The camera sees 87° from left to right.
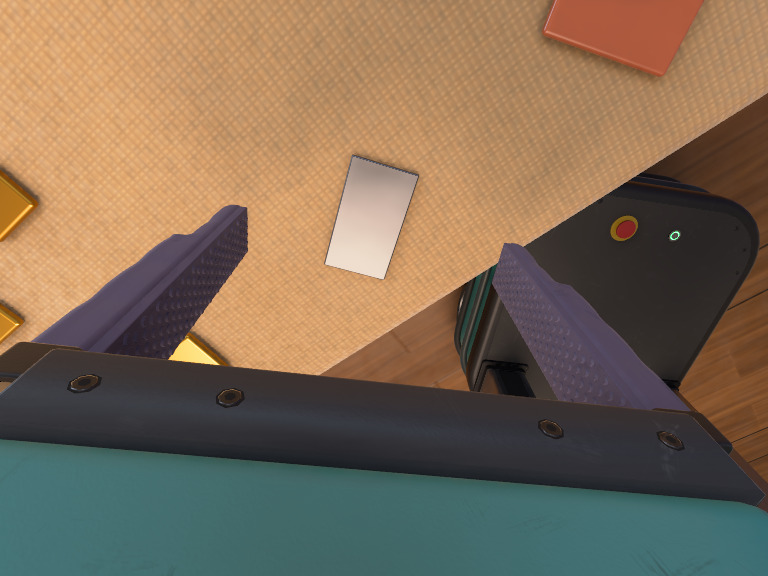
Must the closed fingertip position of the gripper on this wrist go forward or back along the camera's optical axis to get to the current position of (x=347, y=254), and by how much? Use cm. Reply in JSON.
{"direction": "forward", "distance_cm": 4.4}

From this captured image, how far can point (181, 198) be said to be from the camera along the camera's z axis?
236mm

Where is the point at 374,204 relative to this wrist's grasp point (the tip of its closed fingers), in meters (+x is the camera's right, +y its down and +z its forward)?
(-0.001, -0.028, 0.030)

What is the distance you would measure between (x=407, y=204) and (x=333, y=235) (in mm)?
48

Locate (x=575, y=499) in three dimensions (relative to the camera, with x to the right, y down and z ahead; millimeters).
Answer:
(29, 32, 62)

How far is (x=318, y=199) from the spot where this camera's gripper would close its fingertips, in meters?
0.056

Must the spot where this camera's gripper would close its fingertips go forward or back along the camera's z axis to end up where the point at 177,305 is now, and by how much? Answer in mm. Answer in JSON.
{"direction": "back", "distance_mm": 78}

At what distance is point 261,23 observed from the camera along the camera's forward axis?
0.197 meters

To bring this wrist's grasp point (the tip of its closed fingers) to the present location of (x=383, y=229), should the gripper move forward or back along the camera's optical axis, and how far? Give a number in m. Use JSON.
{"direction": "forward", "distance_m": 0.037}

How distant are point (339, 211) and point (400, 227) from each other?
0.038 m

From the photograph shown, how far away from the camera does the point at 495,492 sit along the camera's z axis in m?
0.061

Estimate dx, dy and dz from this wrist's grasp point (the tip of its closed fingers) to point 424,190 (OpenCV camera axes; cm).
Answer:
(2.8, -3.6, 3.0)

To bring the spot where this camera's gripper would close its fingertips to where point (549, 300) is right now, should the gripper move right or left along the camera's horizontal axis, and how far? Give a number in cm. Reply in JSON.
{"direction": "right", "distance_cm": 6.7}

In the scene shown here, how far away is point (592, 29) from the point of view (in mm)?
197

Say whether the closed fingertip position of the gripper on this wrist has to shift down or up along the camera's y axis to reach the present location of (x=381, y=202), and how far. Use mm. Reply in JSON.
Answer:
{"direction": "up", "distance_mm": 29}

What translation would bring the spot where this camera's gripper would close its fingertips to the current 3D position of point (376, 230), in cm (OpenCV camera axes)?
(0.0, -1.4, 3.8)

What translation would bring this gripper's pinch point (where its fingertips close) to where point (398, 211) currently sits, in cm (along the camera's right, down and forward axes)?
(1.3, -2.4, 3.2)

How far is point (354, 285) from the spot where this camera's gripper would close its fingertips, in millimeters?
62

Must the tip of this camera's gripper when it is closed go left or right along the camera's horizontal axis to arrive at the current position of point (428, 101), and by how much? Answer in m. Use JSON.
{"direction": "right", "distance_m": 0.028}

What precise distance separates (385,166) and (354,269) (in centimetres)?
6.7
